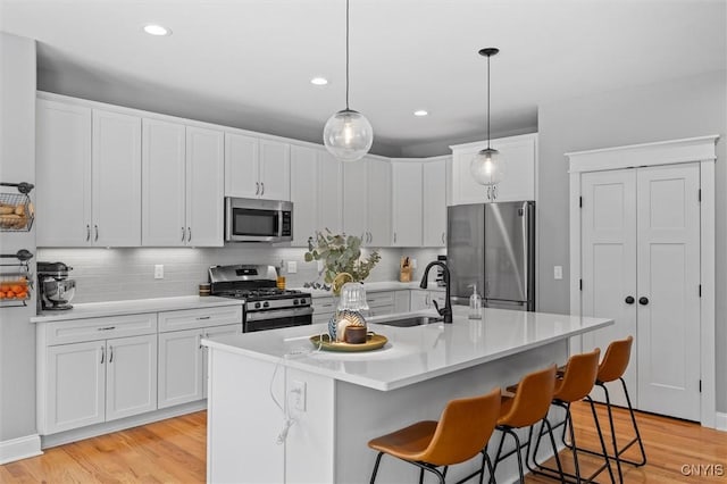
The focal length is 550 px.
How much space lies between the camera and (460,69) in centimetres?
409

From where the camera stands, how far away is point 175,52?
12.2 feet

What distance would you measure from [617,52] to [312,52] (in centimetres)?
208

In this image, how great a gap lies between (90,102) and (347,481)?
3.33m

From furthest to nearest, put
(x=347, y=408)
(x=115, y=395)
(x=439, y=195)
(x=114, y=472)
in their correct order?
(x=439, y=195) → (x=115, y=395) → (x=114, y=472) → (x=347, y=408)

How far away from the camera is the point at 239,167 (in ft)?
16.6

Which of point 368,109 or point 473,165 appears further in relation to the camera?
point 368,109

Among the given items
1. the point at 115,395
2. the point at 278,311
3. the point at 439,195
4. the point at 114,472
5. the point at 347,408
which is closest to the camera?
the point at 347,408

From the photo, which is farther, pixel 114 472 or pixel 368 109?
pixel 368 109

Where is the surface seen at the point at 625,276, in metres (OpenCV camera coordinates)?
(2.17, 0.29, 4.56)

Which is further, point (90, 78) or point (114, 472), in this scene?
point (90, 78)

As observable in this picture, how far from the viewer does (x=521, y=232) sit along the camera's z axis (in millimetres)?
5020

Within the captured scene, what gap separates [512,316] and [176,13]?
2.82 m

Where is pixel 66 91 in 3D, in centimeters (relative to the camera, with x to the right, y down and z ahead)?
(-232, -117, 428)

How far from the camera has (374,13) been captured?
3.10m

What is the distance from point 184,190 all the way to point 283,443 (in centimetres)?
288

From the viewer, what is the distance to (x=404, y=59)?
3.87 metres

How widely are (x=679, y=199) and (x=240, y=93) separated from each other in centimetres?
365

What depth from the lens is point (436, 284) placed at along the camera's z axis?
249 inches

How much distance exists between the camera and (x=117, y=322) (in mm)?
3959

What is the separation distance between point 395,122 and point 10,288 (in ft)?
12.5

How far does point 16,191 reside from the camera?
11.5ft

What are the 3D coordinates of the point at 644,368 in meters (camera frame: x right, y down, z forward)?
(2.28, 1.03, 4.45)
